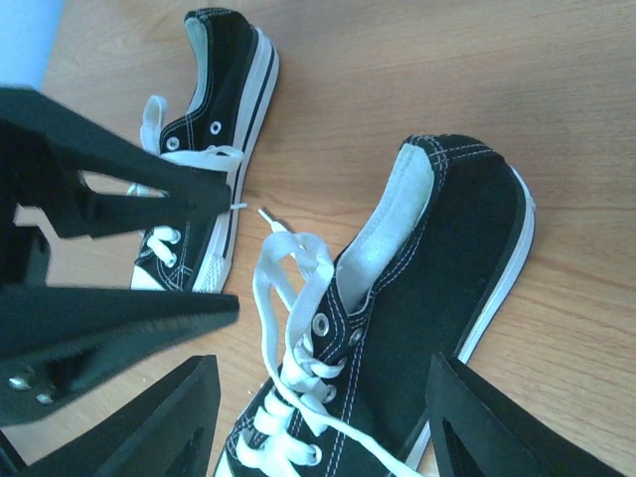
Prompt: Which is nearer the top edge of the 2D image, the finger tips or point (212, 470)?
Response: The finger tips are closer to the top edge than point (212, 470).

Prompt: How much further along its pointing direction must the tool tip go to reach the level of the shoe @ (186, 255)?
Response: 0.168 m ahead.

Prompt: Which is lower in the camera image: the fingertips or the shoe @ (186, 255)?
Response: The fingertips are lower in the camera image.

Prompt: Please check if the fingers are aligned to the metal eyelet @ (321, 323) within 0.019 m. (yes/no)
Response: No

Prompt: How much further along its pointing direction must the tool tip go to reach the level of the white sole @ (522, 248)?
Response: 0.076 m ahead.

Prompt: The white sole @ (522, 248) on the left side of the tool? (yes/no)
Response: No

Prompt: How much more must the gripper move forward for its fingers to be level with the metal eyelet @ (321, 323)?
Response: Around 0.065 m to go.

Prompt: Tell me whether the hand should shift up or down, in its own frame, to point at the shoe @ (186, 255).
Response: In the gripper frame, the vertical direction toward the shoe @ (186, 255) is down.

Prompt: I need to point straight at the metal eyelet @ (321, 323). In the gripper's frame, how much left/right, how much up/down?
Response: It's 0.001 m to the left and 0.035 m down in the gripper's frame.

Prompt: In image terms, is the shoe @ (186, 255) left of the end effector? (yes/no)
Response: Yes

